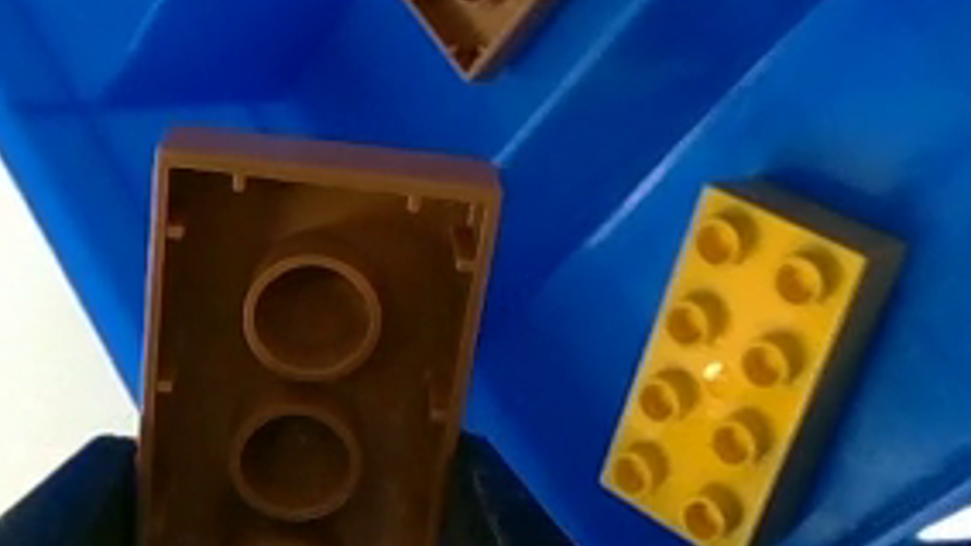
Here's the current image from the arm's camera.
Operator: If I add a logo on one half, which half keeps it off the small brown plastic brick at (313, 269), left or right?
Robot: Right.
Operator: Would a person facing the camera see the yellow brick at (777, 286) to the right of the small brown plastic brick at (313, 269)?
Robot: No.
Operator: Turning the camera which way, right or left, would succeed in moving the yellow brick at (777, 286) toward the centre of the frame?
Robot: Right.
